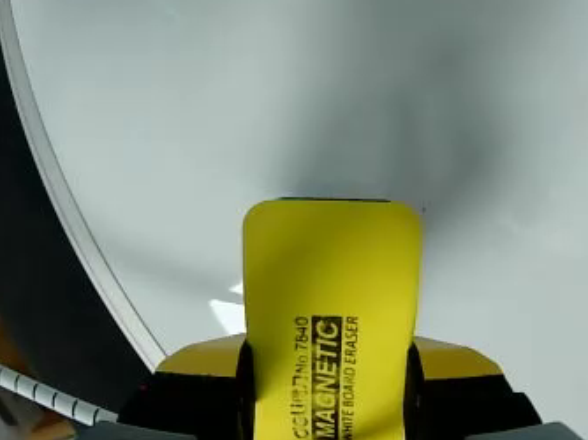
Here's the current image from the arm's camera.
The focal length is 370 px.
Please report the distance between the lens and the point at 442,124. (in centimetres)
16.1 centimetres
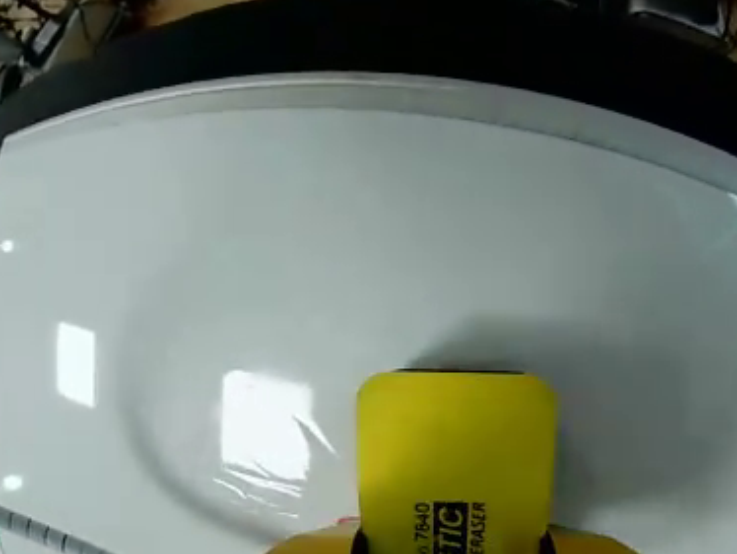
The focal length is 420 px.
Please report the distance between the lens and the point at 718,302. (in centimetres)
10.4 centimetres
